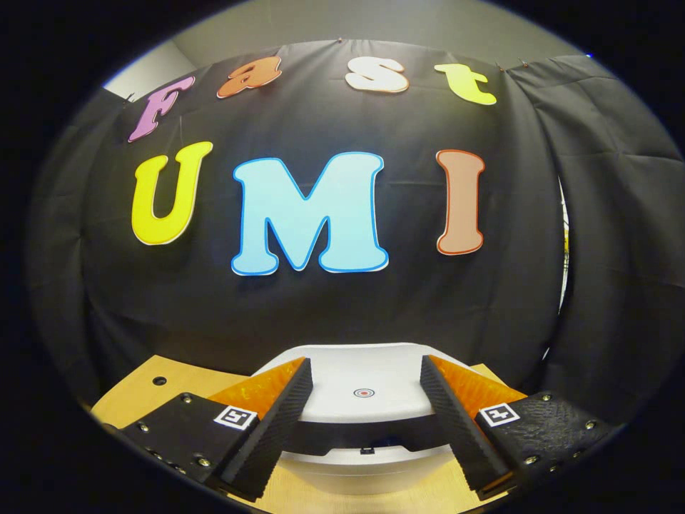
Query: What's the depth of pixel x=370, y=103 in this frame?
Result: ~46.6 centimetres
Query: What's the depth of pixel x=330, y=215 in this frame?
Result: ~47.4 centimetres
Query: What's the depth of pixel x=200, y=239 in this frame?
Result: ~47.9 centimetres
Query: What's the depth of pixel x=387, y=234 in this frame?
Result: ~49.1 centimetres
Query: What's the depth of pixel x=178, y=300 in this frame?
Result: ~48.7 centimetres
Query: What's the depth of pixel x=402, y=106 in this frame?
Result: ~46.7 centimetres
